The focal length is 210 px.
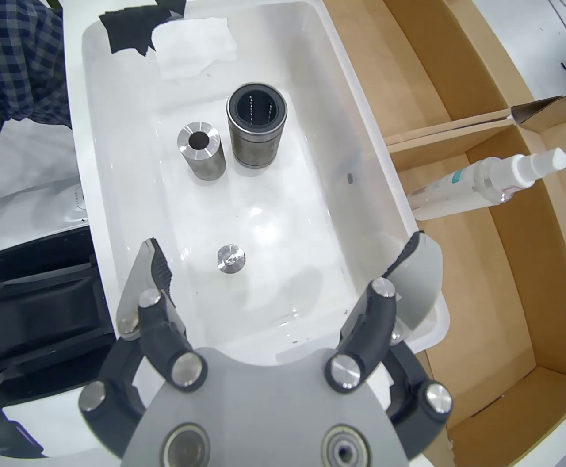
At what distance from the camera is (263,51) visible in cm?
21.2

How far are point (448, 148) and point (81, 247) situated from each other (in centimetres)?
72.0

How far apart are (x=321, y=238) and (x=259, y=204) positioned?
3.10 inches

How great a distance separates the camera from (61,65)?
0.292 metres

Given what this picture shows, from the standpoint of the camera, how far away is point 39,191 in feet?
1.439

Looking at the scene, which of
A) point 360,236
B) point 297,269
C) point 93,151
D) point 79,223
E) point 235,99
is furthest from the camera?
point 79,223

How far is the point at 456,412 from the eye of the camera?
22.0 cm

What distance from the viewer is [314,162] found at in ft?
0.812

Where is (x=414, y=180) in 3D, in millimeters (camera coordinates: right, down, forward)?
(175, -55, 259)

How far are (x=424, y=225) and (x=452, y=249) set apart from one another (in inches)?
1.84

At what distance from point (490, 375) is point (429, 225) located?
0.200 meters

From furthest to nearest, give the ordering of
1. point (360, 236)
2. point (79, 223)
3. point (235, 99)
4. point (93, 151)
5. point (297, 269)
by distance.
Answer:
point (79, 223)
point (297, 269)
point (360, 236)
point (235, 99)
point (93, 151)

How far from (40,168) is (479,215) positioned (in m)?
1.300

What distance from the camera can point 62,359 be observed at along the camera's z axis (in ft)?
1.476

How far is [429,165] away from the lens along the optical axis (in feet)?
0.868

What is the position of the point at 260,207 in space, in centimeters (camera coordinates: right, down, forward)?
(-1.7, -2.0, 23.8)

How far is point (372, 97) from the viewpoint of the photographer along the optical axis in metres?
0.272

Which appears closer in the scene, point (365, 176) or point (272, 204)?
point (365, 176)

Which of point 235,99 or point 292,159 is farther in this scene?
point 292,159

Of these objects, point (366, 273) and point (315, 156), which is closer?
point (366, 273)

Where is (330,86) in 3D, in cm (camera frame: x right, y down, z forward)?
(4.8, -12.2, 18.2)

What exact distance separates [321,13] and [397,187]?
0.162 metres

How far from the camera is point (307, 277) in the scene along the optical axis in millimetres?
231
